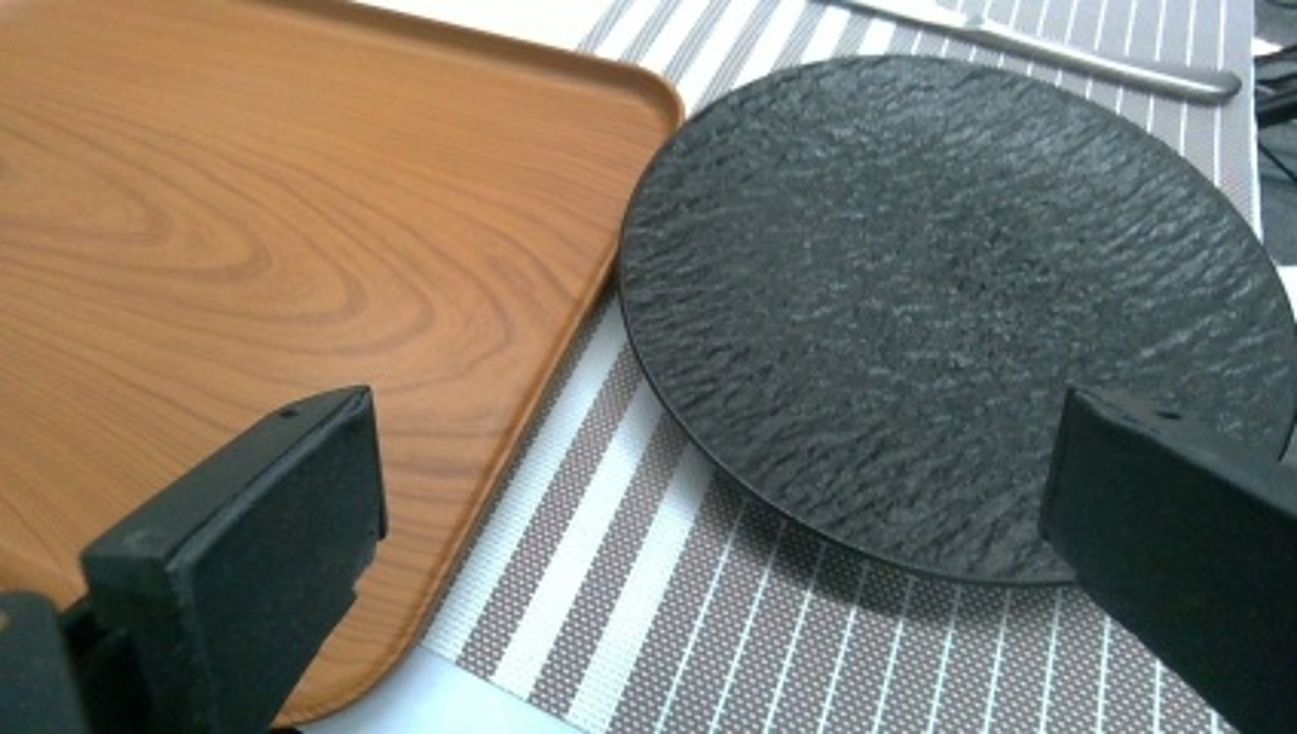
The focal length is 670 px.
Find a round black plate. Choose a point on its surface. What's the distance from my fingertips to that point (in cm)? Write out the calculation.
Where the fingertips would meet: at (700, 405), depth ≈ 11.2 cm
Round black plate: at (925, 249), depth ≈ 23.3 cm
Ahead = object depth - fingertip depth = 23.3 - 11.2 = 12.1 cm
Right of the fingertips ≈ 8.9 cm
Down from the fingertips ≈ -4.8 cm
Distance = √(ahead² + right² + down²) = √(12.1² + 8.9² + (-4.8)²) = 15.8 cm
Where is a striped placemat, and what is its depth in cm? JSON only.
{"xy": [656, 610], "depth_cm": 18.7}
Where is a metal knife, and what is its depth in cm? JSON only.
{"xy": [1200, 84], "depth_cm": 28.2}
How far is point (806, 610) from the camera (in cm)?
18.6
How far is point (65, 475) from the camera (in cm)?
20.9
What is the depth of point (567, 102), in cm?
29.1
